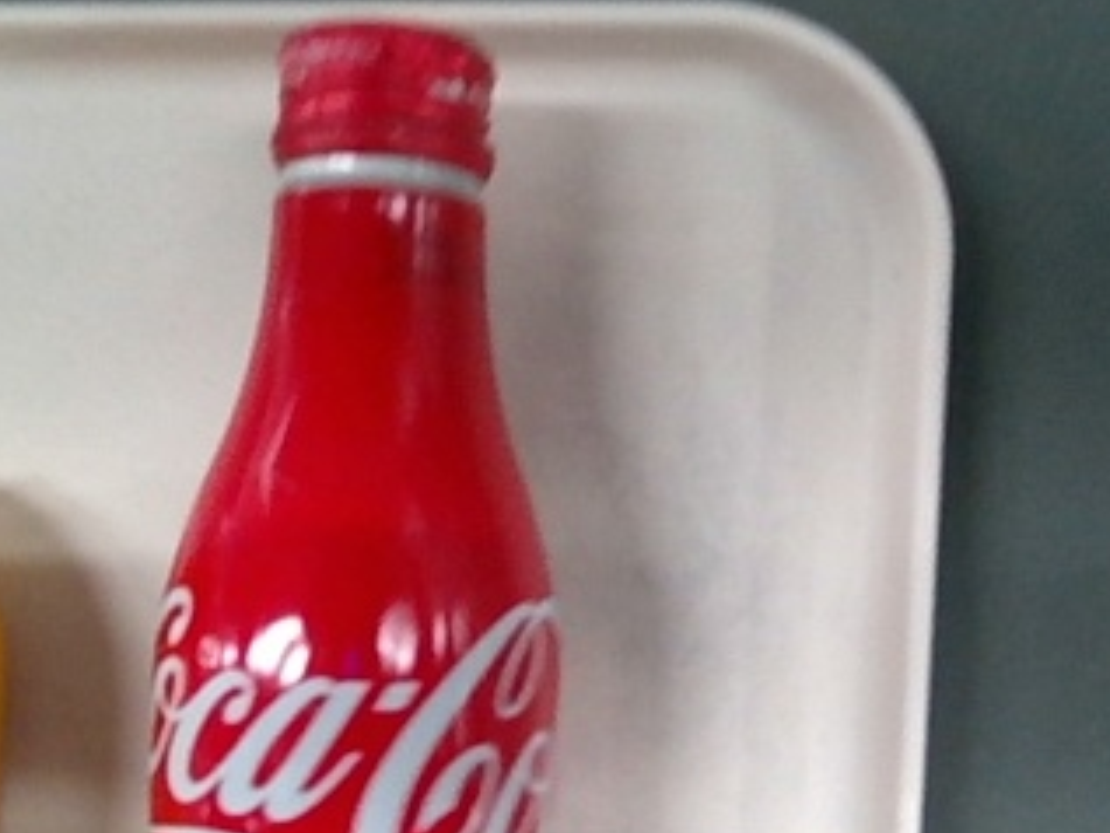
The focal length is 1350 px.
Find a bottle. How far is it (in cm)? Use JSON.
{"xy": [358, 649], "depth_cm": 14.4}
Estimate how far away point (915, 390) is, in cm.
19.6
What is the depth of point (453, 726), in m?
0.147
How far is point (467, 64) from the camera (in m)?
0.158
